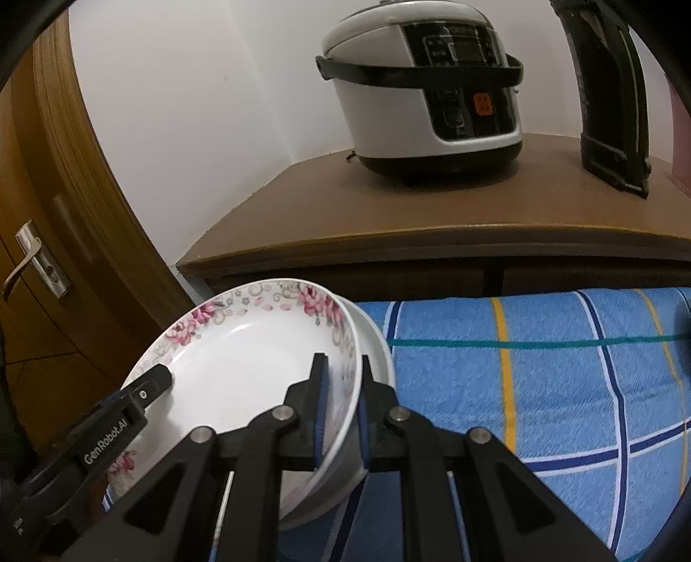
> How far away does pixel <495, 140> sit from the point where this was shot in mm?
About 181 mm
> For this image, is the camera closer to pixel <280, 231> or not, when compared with pixel <180, 213>?
Yes
> How far does pixel <163, 295> lie from the point of view of this shot in mm?
About 290 mm
> If you measured straight from pixel <445, 125> to pixel <180, 213> with a ruler, what would you get in mm?
About 345 mm
> Give me the depth of pixel <196, 334>. I need it in mm.
About 187 mm
